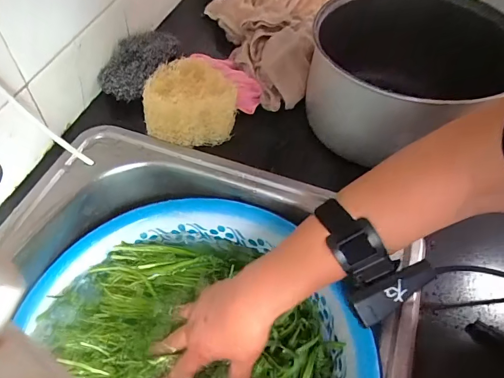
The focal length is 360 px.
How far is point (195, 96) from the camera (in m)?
0.401
